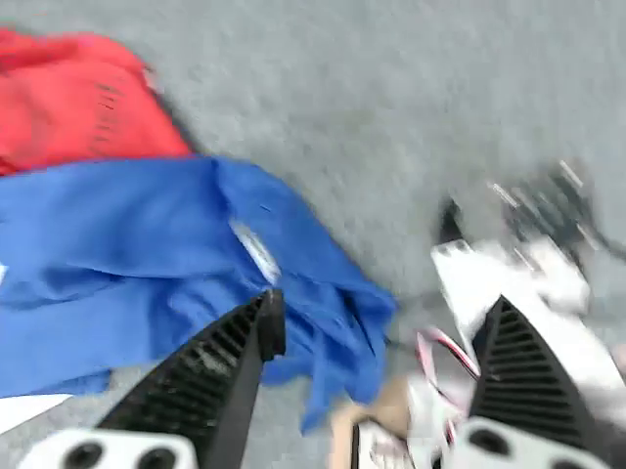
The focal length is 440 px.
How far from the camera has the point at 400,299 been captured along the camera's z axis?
36.0 cm

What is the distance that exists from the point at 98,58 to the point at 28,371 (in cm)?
23.0

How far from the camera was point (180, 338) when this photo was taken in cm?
31.7

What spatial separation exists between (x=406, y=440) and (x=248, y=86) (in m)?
0.302

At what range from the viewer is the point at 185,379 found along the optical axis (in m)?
0.093

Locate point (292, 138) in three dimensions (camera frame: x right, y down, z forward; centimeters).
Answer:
(-0.7, -7.5, 37.0)

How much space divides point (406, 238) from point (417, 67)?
16.0 centimetres

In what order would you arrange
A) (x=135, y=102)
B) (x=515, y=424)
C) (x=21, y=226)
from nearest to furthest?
(x=515, y=424) < (x=21, y=226) < (x=135, y=102)

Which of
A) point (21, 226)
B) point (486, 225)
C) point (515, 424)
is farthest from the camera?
point (486, 225)

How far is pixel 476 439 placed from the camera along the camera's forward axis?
74mm

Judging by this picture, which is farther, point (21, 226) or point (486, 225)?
point (486, 225)

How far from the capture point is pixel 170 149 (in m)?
0.333

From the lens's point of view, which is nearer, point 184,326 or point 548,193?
point 184,326

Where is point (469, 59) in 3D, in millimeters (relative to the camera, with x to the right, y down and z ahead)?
(158, -160, 422)

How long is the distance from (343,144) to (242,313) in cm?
28.2

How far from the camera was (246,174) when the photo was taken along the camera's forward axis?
33.4 cm

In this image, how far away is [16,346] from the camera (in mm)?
290

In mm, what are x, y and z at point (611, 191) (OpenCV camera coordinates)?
(291, -35, 418)

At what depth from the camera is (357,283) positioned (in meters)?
0.327

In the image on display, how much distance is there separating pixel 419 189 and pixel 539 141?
0.440 ft

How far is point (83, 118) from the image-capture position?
31.7 centimetres

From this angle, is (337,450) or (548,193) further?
(548,193)

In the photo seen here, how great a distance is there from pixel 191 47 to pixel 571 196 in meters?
0.347
